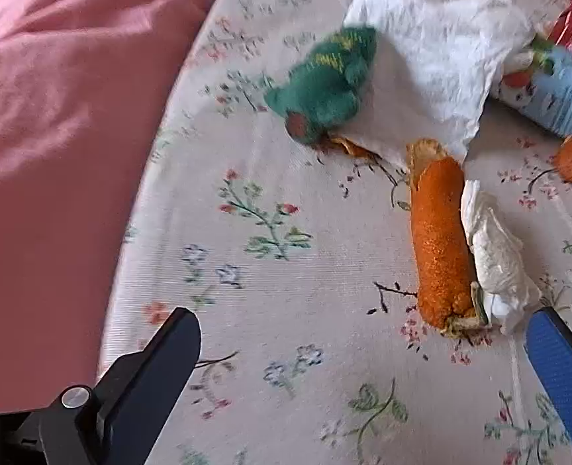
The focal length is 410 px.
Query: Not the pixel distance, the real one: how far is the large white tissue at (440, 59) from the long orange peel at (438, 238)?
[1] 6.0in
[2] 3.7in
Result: [2]
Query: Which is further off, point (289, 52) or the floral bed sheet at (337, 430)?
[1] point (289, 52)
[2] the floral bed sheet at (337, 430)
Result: [1]
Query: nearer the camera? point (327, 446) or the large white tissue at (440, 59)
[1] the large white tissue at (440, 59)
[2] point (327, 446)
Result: [2]
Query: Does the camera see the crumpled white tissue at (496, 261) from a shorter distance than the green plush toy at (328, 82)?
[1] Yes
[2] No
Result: [1]
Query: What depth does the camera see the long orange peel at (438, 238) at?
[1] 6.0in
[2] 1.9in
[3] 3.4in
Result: [1]
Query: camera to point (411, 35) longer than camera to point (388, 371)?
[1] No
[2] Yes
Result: [2]
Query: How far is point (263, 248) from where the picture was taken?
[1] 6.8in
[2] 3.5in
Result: [1]
